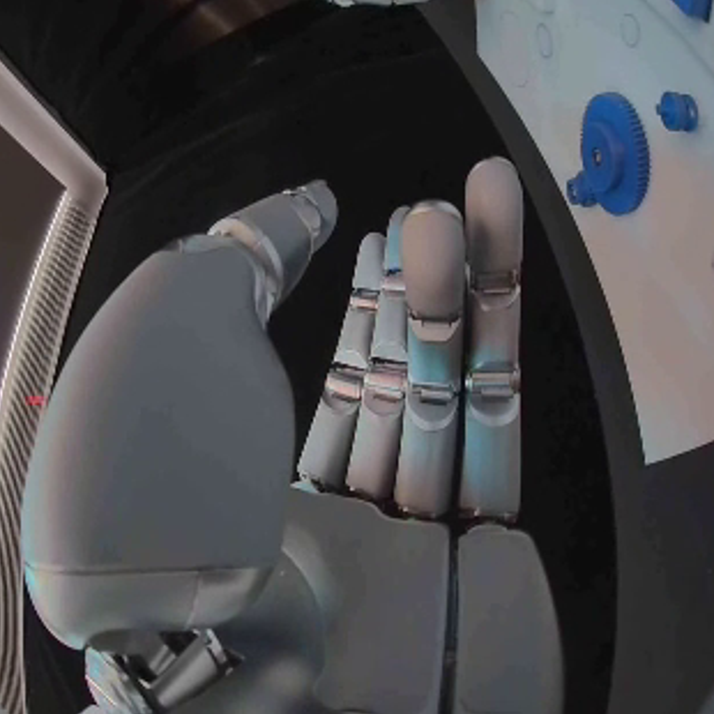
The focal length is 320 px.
camera range to the spot at (120, 245) (cm) = 111
estimated depth of the spot at (54, 81) (cm) = 88
distance to the spot at (199, 24) minus distance to the spot at (514, 120) (cm) = 60
the spot at (480, 84) distance from the spot at (162, 194) (cm) = 128
depth at the spot at (480, 84) (cm) = 37
the spot at (162, 194) depth estimate (cm) = 109
the spot at (496, 72) range from camera (cm) = 30
real distance the spot at (54, 81) to the spot at (496, 72) (cm) = 214
